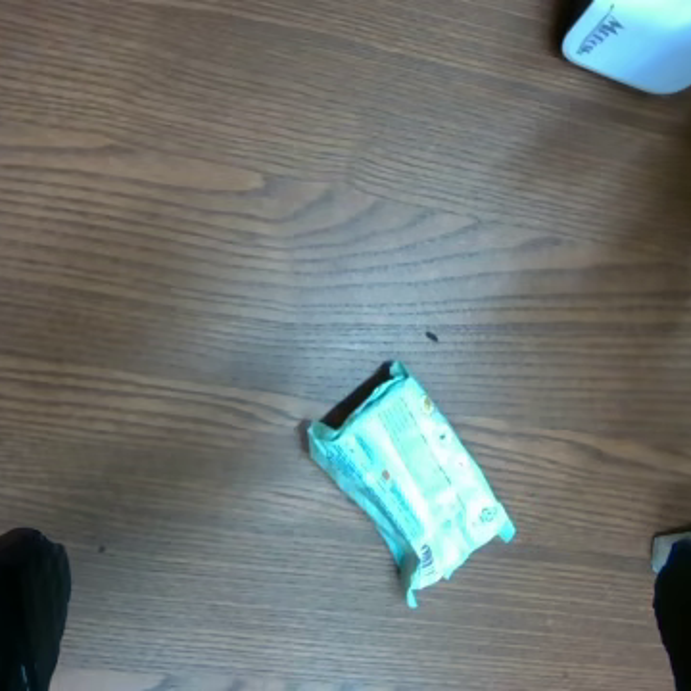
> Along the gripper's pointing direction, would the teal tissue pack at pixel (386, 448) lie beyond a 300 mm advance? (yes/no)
No.
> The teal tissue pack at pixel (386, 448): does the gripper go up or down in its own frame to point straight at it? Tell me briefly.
Move the gripper down.
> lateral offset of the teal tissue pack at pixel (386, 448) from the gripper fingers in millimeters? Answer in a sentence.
Taken left-right from the claw, the teal tissue pack at pixel (386, 448) is located 15 mm to the right.
